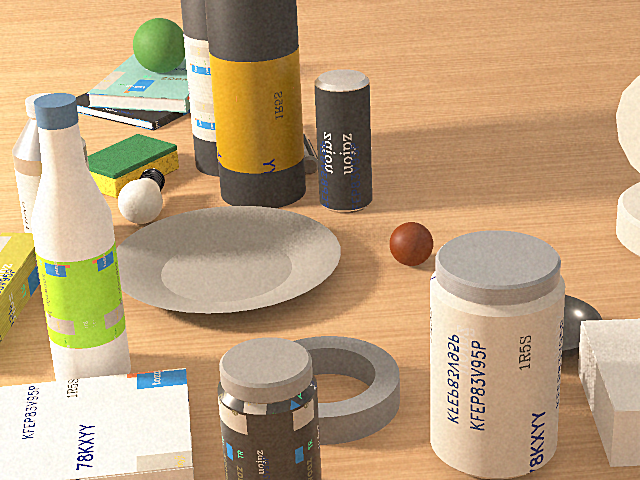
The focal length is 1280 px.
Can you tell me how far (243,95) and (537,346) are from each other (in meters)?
0.50

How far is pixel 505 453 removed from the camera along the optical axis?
0.86 meters

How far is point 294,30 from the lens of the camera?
1228mm

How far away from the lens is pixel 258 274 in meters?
1.15

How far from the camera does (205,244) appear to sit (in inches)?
47.65

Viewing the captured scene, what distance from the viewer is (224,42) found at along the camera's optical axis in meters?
1.21

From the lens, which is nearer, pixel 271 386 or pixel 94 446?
pixel 271 386

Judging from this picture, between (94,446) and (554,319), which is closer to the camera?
(554,319)

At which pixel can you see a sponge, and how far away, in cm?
(130, 162), 133.2 cm

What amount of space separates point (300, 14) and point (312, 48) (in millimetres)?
160

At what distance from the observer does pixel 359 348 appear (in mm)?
995

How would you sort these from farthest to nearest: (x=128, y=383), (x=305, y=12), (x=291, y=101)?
1. (x=305, y=12)
2. (x=291, y=101)
3. (x=128, y=383)

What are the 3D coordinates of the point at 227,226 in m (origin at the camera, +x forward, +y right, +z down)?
(1.229, -0.089, -0.013)

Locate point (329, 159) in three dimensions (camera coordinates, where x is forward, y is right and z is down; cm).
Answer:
(124.2, 0.9, -7.8)

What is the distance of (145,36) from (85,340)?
2.137 ft

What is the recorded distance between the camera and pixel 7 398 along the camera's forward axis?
0.96m

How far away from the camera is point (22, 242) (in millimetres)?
1156

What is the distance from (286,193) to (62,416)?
0.42m
